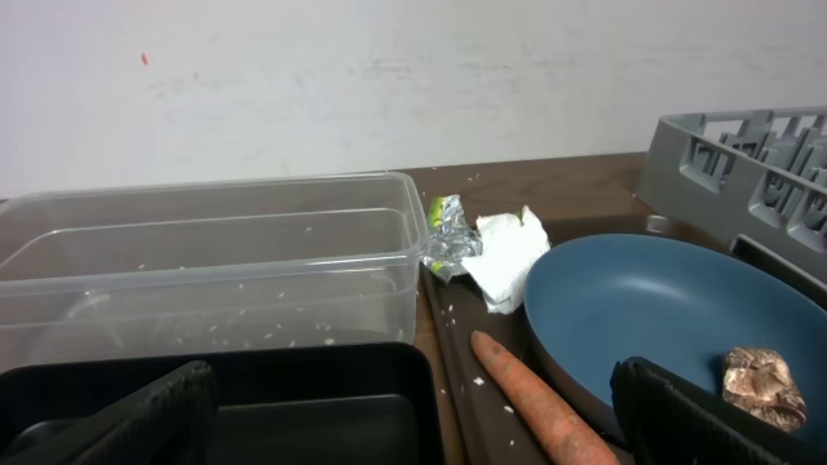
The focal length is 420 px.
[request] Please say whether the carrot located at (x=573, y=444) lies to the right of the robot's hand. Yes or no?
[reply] Yes
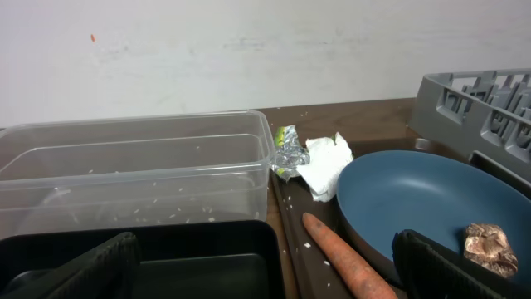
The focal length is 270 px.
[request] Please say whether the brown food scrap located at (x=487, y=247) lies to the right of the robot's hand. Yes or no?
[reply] Yes
